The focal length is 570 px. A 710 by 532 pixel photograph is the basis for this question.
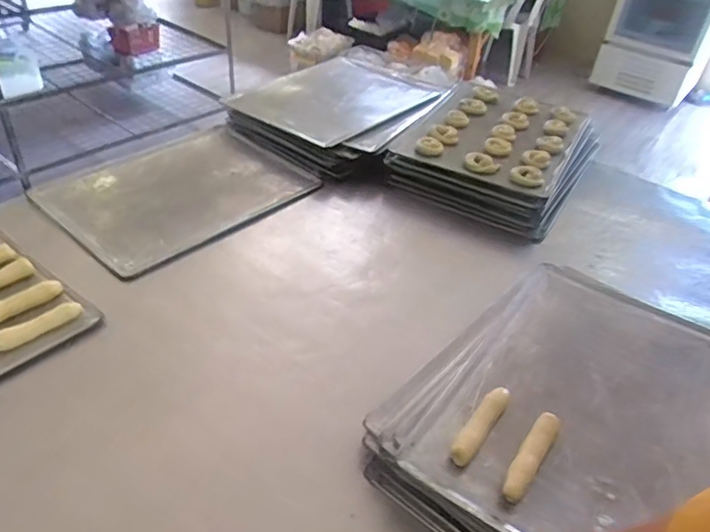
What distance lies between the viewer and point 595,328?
2.664ft

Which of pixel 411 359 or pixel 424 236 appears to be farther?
pixel 424 236

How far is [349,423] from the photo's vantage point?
719 mm

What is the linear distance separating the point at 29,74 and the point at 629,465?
2628mm

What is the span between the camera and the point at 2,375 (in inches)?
29.34

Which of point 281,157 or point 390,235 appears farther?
point 281,157

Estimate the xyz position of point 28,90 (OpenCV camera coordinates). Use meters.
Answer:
(-1.364, -0.733, 2.375)

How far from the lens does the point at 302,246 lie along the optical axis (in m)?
1.005

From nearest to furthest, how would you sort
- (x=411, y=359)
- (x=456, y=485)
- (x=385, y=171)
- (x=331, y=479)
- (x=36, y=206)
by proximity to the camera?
(x=456, y=485)
(x=331, y=479)
(x=411, y=359)
(x=36, y=206)
(x=385, y=171)

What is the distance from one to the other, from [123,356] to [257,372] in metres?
0.189

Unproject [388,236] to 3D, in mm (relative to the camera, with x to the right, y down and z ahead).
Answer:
(62, -54, 1043)

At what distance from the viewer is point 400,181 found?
116.9cm

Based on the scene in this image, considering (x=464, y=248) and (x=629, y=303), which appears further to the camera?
(x=464, y=248)

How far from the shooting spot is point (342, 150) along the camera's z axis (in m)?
1.199

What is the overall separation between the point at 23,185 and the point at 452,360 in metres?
2.378

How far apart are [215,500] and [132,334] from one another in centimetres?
29.7

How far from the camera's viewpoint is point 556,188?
115.2cm

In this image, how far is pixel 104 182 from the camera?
3.478 feet

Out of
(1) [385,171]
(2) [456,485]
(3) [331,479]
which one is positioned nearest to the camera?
(2) [456,485]

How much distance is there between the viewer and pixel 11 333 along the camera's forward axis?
0.753 m

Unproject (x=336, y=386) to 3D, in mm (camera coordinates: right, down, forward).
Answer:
(-25, 163, 766)

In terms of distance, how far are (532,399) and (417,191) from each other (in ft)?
1.826

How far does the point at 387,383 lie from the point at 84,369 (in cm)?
40.5
